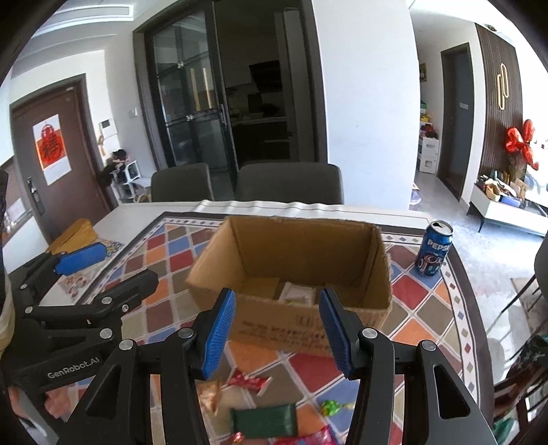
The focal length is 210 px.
Operator: Camera-to-surface at 136,334 range (centimetres)? Just the number.
Robot: 32.1
Operator: Tell me the distance from the camera to the surface at 174,264. In centimetres, please. Just the number.
Robot: 48.8
Operator: How far away does the surface at 239,56 sit from the point where this was shot (centimetres)? Just the number.
Robot: 249.6
Operator: What's the distance from my viewpoint to the surface at 292,354 (centimetres)? Just the number.
Robot: 28.5
Operator: Does the surface at 321,129 lie farther from the camera than the surface at 422,97? (Y/N)
Robot: N
Operator: From the surface at 136,334, how far is the surface at 321,129 (centimetres)? Just the number.
Robot: 131.2
